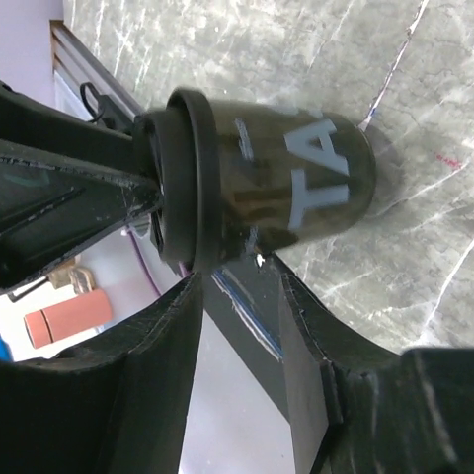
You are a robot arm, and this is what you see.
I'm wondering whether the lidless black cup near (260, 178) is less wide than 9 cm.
yep
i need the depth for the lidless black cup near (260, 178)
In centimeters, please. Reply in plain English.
The lidless black cup near (260, 178) sits about 15.9 cm away.
